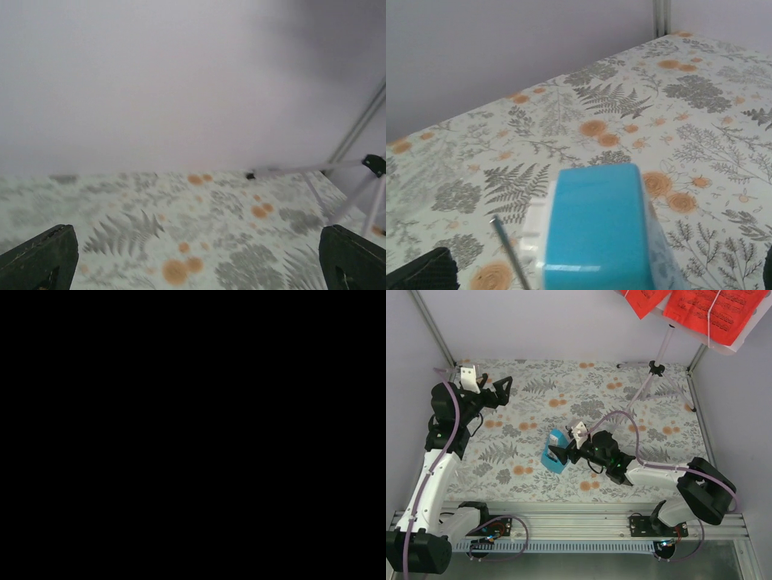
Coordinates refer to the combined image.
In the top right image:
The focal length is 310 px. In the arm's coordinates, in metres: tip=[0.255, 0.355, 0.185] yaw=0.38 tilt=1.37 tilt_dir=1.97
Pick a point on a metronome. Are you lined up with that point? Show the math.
Metronome: at (601, 247)
Going straight down, the gripper lands at: (612, 267)
Error right in the image ≈ 0.000 m
Error up in the image ≈ -0.011 m (measured parallel to the ground, though from here the point appears above the landing spot)
Image right, in the arm's axes = (cos(yaw), sin(yaw)) = (cos(0.38), sin(0.38)) = (0.929, 0.371)
Image up, in the arm's axes = (-sin(yaw), cos(yaw)) = (-0.371, 0.929)
Move = error right × image right + error up × image up = 0.000 × (0.929, 0.371) + (-0.011) × (-0.371, 0.929) = (0.004, -0.010) m
New position = tip + move = (0.255, 0.355) + (0.004, -0.010) = (0.259, 0.345) m
Length of the move = √(0.004² + (-0.010)²) = 0.011 m
Lined up (within 0.02 m)? 0.011 < 0.02, so yes
